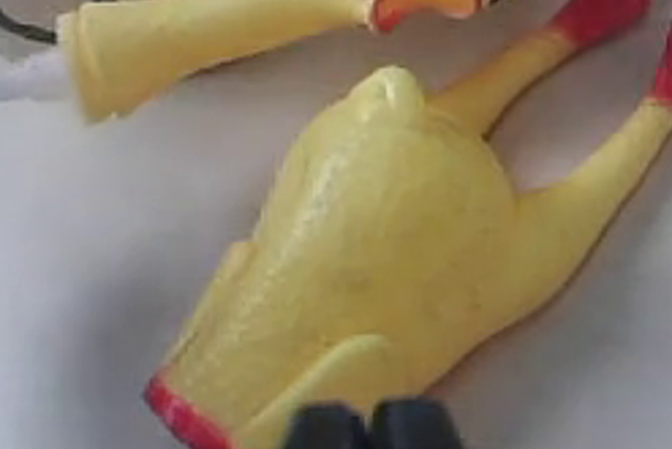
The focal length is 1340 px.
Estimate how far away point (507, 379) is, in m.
0.398
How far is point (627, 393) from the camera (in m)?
0.382
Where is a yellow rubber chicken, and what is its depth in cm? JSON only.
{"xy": [393, 254], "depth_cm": 36.4}
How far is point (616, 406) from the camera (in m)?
0.381
